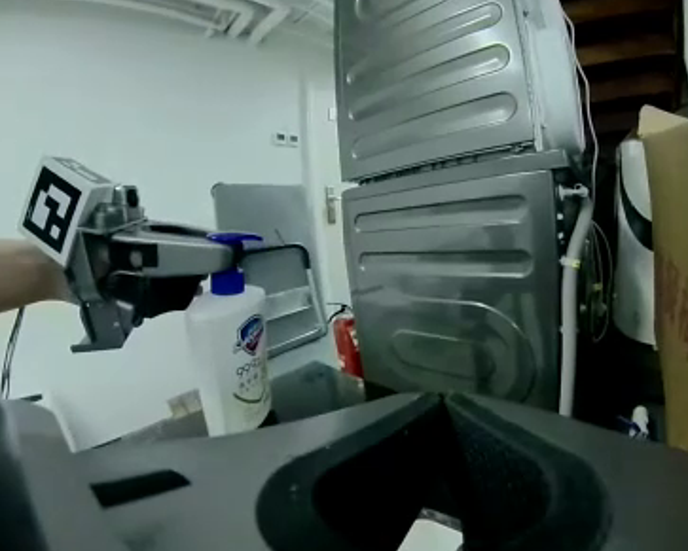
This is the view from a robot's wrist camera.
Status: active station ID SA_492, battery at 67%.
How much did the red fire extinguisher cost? Can't tell from the photo.
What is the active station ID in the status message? SA_492
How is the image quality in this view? The image is fairly well lit but somewhat soft, with fine details blurred.
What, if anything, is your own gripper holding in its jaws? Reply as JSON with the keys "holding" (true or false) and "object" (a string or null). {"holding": false, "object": null}
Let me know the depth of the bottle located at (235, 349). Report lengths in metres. 0.265
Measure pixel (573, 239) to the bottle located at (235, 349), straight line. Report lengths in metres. 0.489
